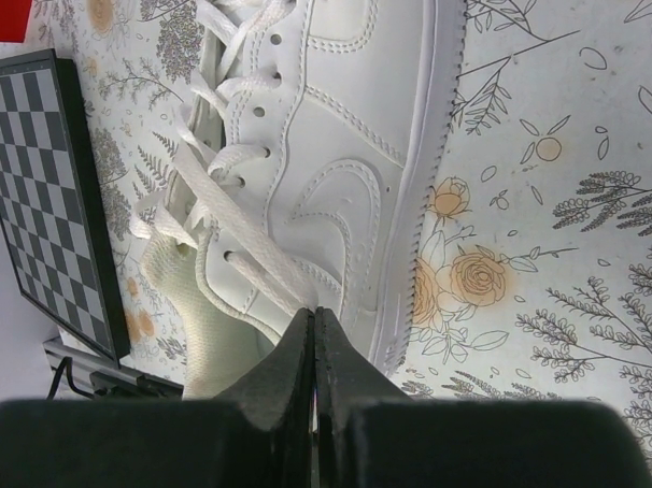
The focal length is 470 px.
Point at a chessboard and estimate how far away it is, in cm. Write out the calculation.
Position in the image: (20, 89)
Opposite edges: (12, 57), (91, 347)
Size in the image = √((91 − 12)² + (347 − 57)²) = 301 px
Real size ≈ 31.7 cm
Depth = focal length × real size ÷ size in the image = 470 × 31.7 ÷ 301 = 49.5 cm
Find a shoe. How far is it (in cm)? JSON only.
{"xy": [315, 124], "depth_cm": 16.5}
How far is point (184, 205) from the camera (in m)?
0.164
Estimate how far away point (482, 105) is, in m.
0.192
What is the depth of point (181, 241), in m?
0.166
